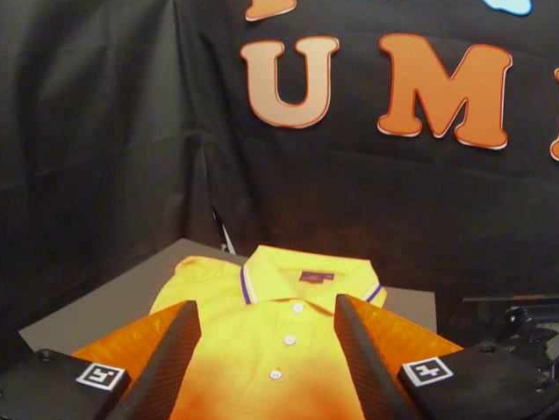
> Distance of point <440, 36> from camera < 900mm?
Yes.
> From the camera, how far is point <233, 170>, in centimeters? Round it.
102cm.
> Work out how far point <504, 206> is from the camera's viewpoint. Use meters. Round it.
0.63m.
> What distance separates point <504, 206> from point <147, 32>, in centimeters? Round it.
125cm.
